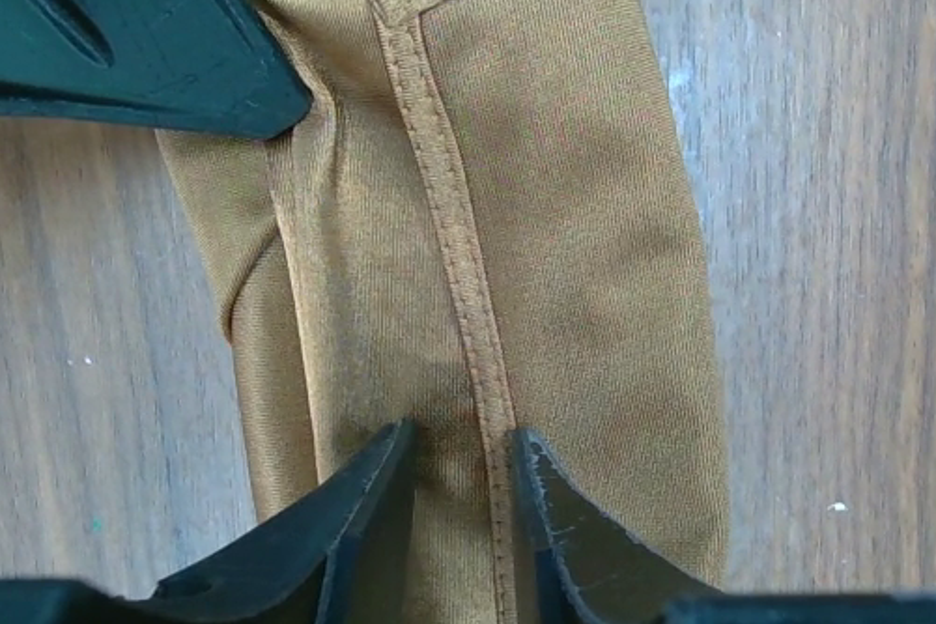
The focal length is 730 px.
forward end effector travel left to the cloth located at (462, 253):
0.024 m
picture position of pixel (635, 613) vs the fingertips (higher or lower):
lower
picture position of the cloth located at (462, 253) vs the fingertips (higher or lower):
higher
